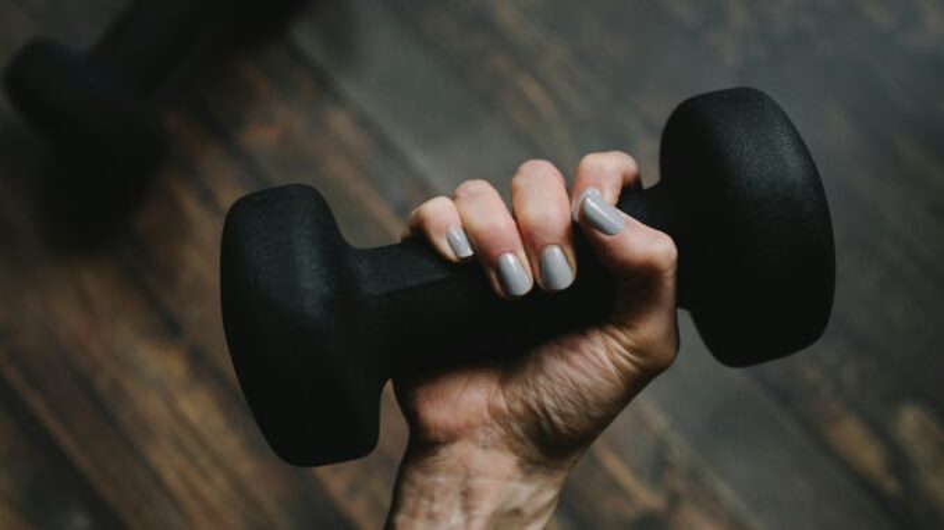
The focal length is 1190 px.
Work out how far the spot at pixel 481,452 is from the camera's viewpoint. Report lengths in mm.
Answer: 412
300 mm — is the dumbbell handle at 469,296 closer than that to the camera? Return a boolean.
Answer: False
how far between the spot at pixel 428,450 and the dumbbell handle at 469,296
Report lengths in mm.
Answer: 72
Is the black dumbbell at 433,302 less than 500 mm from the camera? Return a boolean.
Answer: True
